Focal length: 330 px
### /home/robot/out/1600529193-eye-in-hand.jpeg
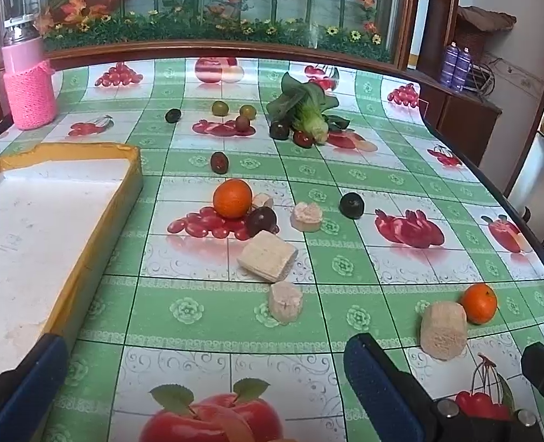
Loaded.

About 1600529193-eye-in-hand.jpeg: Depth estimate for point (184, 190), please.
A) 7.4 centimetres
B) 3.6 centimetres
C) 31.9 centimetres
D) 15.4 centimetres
C

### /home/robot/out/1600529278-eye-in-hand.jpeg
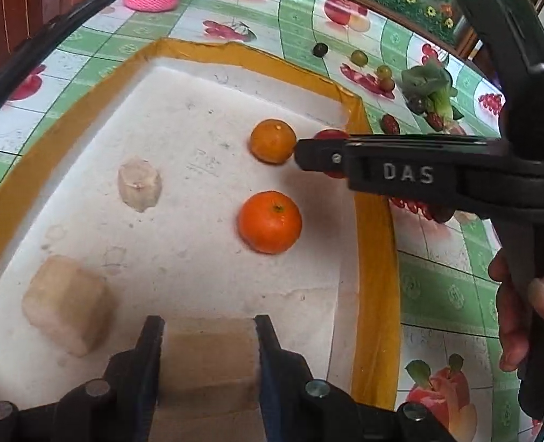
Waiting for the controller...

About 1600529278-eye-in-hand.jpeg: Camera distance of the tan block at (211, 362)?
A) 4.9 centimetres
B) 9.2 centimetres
B

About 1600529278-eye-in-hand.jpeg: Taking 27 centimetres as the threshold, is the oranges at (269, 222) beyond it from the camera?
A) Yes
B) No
B

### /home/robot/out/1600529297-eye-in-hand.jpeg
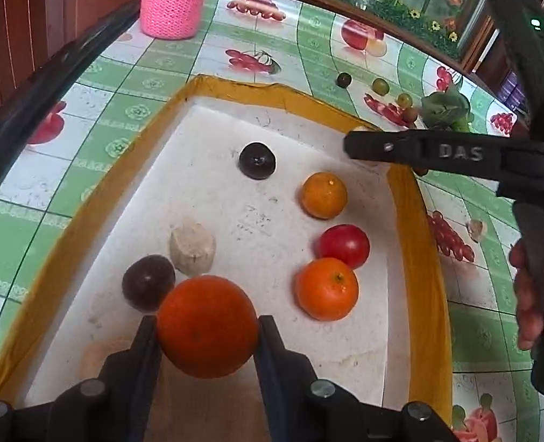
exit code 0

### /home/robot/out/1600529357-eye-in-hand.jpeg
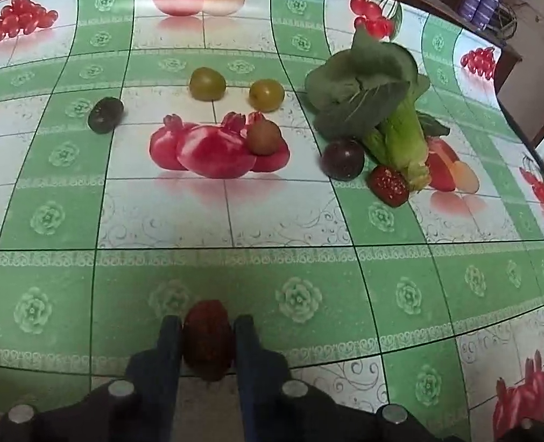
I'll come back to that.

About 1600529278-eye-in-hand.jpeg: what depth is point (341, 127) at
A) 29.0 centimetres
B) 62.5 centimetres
A

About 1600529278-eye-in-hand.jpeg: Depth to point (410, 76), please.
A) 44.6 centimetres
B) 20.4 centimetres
A

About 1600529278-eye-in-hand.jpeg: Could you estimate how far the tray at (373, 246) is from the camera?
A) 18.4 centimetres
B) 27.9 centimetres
A

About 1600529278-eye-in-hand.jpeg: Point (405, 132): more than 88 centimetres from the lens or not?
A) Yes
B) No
B

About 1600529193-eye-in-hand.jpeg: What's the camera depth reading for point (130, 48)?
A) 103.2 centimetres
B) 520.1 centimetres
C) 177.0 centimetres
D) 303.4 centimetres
A

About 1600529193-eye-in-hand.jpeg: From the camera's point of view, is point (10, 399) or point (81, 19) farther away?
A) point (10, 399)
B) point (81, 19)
B

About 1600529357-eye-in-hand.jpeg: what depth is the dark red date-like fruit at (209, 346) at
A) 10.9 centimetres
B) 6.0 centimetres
A

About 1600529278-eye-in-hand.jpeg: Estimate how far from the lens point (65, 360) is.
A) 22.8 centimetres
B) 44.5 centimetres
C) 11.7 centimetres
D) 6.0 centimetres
C

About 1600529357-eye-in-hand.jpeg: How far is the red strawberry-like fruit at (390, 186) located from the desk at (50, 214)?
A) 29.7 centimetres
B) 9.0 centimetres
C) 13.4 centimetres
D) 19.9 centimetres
D

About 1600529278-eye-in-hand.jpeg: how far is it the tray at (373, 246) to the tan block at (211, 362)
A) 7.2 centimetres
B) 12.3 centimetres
B

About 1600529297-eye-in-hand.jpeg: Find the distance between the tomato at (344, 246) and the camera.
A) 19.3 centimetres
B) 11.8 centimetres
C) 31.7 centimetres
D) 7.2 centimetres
A

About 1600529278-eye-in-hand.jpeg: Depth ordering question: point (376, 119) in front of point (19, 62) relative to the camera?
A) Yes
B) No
B

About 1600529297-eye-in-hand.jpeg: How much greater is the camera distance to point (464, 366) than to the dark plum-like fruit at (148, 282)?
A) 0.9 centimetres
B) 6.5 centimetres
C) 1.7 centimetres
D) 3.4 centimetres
B

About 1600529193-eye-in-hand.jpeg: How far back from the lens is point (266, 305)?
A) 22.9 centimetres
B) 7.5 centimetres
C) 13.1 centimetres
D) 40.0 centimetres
A

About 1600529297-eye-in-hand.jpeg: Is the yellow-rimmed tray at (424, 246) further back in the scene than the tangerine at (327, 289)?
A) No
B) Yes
B

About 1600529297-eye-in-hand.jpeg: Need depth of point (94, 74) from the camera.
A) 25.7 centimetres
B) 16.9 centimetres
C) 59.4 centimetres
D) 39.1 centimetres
A

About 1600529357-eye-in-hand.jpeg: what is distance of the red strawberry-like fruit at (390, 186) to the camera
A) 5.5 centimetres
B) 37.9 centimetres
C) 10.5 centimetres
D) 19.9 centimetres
D

